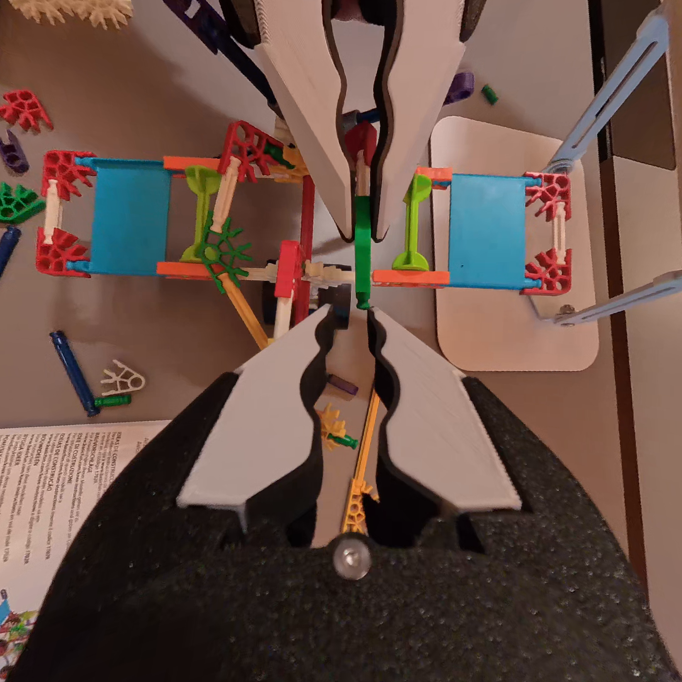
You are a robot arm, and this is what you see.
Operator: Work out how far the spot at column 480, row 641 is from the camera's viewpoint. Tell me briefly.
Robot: Roughly 4.2 centimetres from the viewpoint.
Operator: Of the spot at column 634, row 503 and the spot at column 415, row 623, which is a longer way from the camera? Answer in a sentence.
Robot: I think the spot at column 634, row 503.
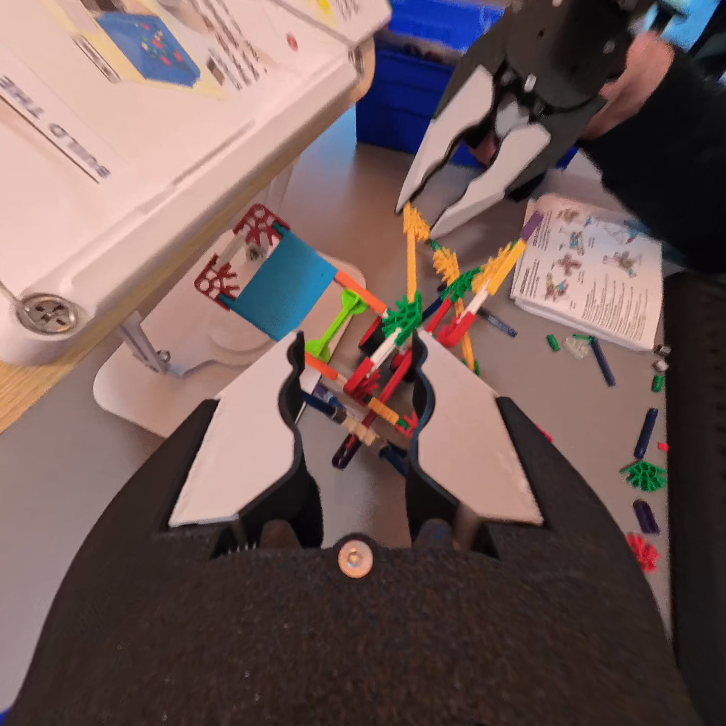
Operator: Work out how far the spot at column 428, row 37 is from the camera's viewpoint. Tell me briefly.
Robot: Roughly 45.8 centimetres from the viewpoint.
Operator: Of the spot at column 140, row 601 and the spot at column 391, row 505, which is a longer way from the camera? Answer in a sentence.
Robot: I think the spot at column 391, row 505.
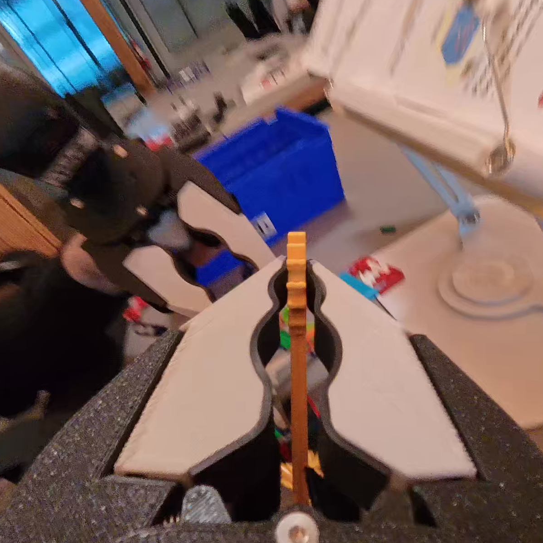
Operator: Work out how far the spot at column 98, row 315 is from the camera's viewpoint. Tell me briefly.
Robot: Roughly 42.5 centimetres from the viewpoint.
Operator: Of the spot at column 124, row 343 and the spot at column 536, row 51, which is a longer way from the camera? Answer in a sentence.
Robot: I think the spot at column 124, row 343.
